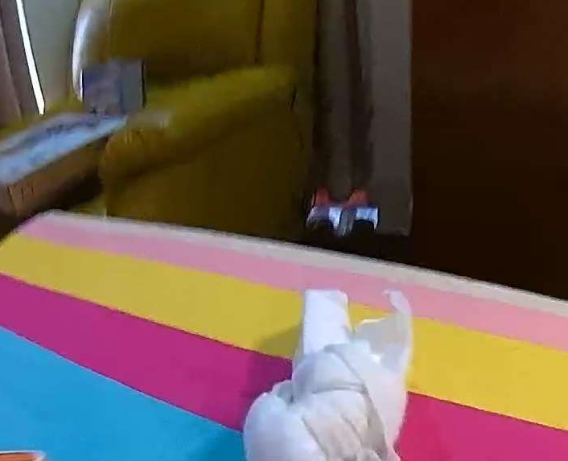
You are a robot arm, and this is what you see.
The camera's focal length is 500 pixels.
Let me know the depth of the white tissue near (343, 448). About 12.2 cm from the camera.
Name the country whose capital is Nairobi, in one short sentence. Nairobi is the capital of Kenya.
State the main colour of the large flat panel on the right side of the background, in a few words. Dark brown
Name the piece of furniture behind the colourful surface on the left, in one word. Armchair
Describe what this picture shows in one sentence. A twisted white bundle of cloth or tissue is on a surface with pink, yellow, magenta and blue stripes, with a yellowish armchair and a dark brown panel behind it.
